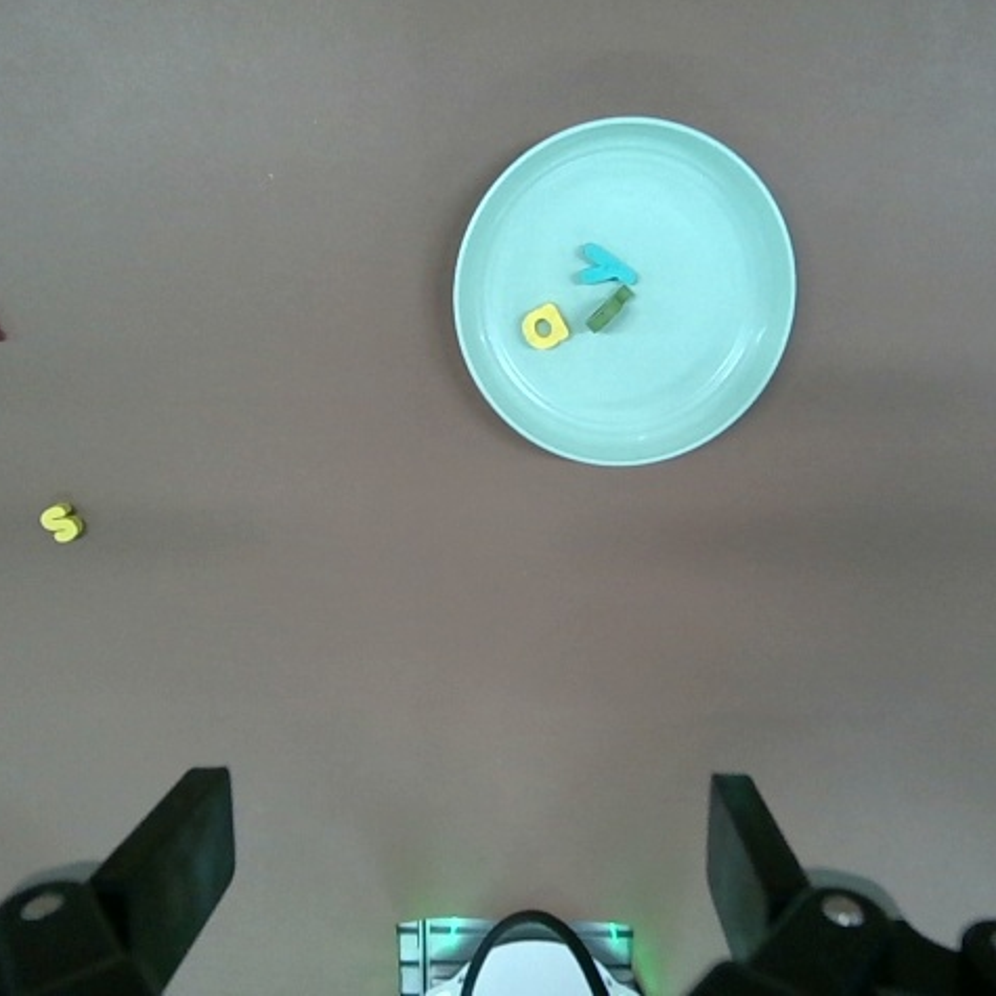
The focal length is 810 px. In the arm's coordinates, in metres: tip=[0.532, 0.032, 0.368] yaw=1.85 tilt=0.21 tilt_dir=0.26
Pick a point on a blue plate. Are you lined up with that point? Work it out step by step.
Blue plate: pixel (644, 388)
Spot straight below the gripper: (510, 407)
Offset right in the image ≈ 0.085 m
Offset up in the image ≈ 0.007 m
Image right, in the arm's axes = (cos(yaw), sin(yaw)) = (cos(1.85), sin(1.85)) = (-0.276, 0.961)
Image up, in the arm's axes = (-sin(yaw), cos(yaw)) = (-0.961, -0.276)
Move = offset right * image right + offset up * image up = 0.085 * (-0.276, 0.961) + 0.007 * (-0.961, -0.276) = (-0.030, 0.080) m
New position = tip + move = (0.532, 0.032) + (-0.030, 0.080) = (0.502, 0.112) m
Distance to move = sqrt((-0.030)^2 + 0.080^2) = 0.085 m
Lined up (within 0.02 m)? 0.085 >= 0.02, so no
